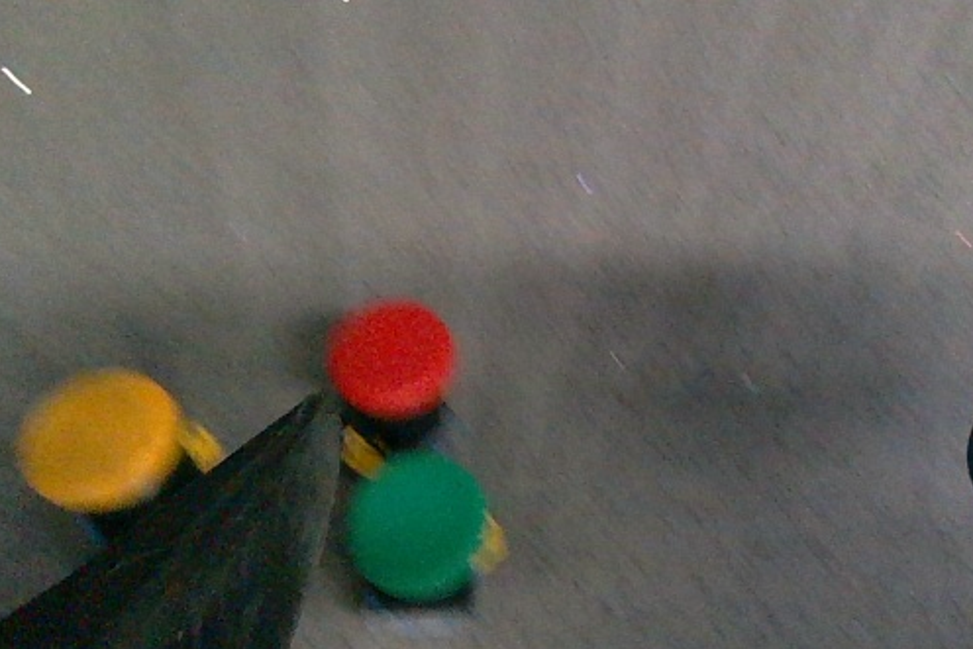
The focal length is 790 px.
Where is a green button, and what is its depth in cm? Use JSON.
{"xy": [418, 524], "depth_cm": 21.9}
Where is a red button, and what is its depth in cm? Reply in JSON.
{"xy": [395, 357], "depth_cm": 24.4}
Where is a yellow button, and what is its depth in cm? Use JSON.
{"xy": [101, 440], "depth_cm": 20.6}
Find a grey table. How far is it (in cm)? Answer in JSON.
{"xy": [738, 173], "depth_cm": 44.7}
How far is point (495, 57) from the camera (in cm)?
49.5
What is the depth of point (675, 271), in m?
0.390
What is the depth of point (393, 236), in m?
0.385
